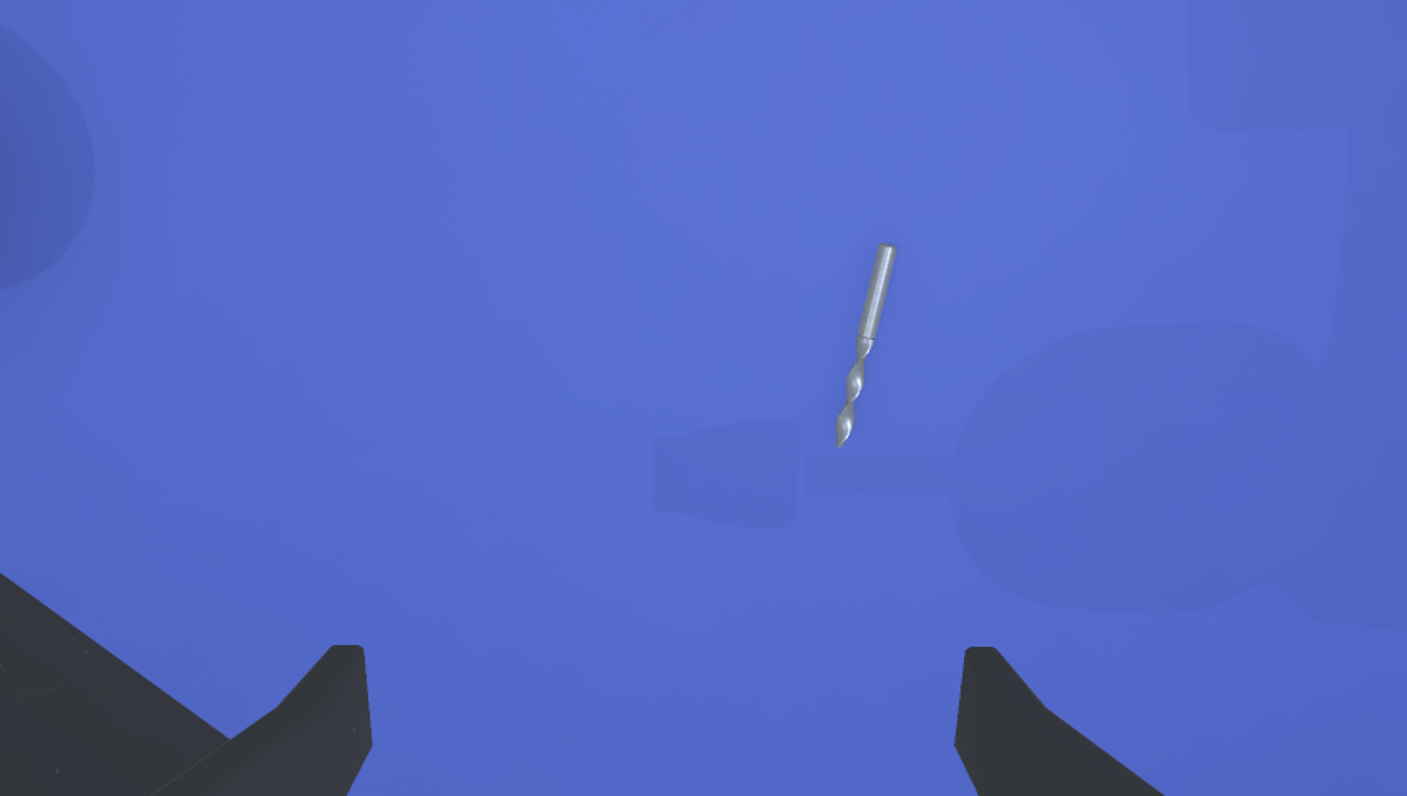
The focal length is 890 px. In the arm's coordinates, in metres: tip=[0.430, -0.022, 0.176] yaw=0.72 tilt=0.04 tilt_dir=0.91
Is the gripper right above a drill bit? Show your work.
Drill bit: pixel (865, 337)
Where the gripper would land: (655, 477)
Gap right in the picture ≈ 0.057 m
Gap up in the picture ≈ 0.042 m
Picture right, in the arm's axes = (cos(yaw), sin(yaw)) = (cos(0.72), sin(0.72)) = (0.752, 0.659)
Picture up, in the arm's axes = (-sin(yaw), cos(yaw)) = (-0.659, 0.752)
Move = gap right · picture right + gap up · picture up = 0.057 · (0.752, 0.659) + 0.042 · (-0.659, 0.752) = (0.015, 0.069) m
Target = tip + move = (0.430, -0.022) + (0.015, 0.069) = (0.445, 0.047) m
Distance to move = √(0.015² + 0.069²) = 0.071 m
Lined up (within 0.02 m)? 0.071 ≥ 0.02, so no
